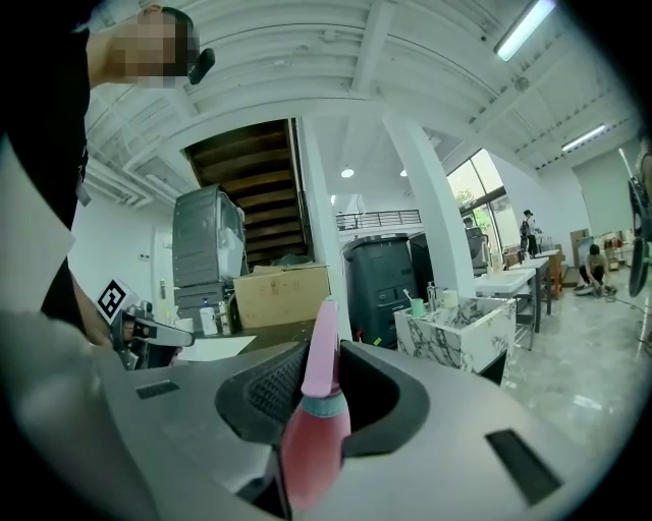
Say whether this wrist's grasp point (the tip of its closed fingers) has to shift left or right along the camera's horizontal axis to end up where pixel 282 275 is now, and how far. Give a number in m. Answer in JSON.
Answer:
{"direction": "left", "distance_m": 0.218}

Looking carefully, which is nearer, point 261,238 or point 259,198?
point 259,198

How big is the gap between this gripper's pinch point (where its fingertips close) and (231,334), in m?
0.81

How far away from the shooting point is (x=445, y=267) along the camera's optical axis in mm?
978

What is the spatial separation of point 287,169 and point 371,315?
199.6cm

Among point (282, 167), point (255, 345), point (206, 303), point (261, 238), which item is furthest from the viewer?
point (261, 238)

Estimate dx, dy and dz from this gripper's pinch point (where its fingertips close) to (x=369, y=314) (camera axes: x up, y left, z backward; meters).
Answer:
(-0.347, -0.342, -1.026)

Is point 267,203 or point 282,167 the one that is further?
point 267,203

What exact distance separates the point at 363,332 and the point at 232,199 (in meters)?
1.71

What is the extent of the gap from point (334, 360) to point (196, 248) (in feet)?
4.58

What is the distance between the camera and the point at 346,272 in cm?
134.2

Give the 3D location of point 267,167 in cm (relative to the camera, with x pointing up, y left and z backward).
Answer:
(122.5, 74.5, -170.8)

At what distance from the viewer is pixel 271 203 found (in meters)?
2.04

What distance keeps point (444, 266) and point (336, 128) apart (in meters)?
2.42

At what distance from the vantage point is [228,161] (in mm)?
1527

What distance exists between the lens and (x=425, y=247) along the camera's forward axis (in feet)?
4.39

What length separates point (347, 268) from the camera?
1331 mm

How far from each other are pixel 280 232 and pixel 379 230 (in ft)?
8.48

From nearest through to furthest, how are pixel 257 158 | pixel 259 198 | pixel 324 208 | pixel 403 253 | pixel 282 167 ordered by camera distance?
pixel 324 208 < pixel 403 253 < pixel 257 158 < pixel 282 167 < pixel 259 198

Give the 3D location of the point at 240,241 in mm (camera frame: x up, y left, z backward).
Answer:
(211, 829, -1383)

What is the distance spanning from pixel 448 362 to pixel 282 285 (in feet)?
2.65

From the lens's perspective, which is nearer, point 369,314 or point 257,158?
point 369,314

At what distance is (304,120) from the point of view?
1.19 m

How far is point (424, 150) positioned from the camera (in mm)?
998

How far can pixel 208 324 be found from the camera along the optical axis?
0.67 meters

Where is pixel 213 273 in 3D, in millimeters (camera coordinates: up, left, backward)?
(-75, 848, -1010)

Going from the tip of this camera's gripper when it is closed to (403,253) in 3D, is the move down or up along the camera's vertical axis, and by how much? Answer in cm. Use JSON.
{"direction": "up", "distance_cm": 13.3}
